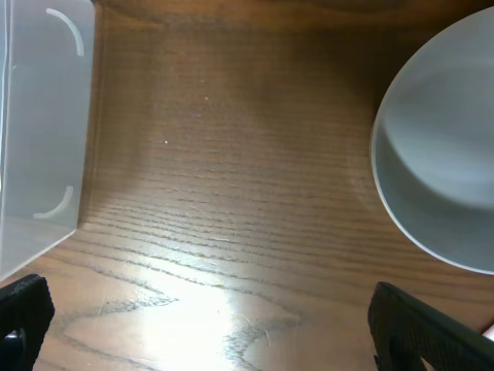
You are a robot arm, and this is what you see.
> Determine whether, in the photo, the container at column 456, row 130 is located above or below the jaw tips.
Above
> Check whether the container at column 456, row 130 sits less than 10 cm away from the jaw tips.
No
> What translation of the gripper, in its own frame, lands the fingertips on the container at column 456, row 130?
Right: 14.1 cm; up: 2.1 cm; forward: 11.2 cm
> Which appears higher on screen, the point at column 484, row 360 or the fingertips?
The fingertips
